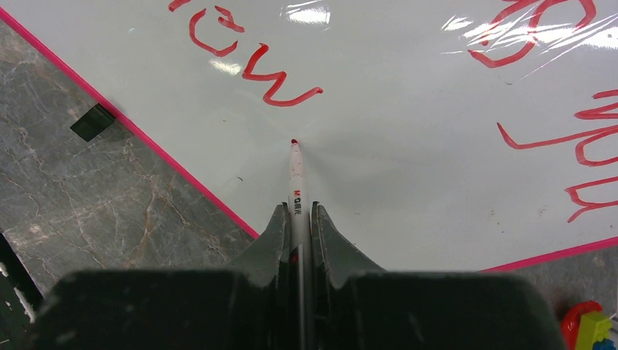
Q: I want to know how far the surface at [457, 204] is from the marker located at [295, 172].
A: Estimated: 10.4 cm.
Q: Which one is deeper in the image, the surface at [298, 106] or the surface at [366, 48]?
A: The farther one is the surface at [298, 106].
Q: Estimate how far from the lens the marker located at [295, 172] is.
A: About 16.3 cm from the camera.
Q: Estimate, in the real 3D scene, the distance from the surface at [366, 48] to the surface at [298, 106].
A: About 4.6 cm, straight-line.
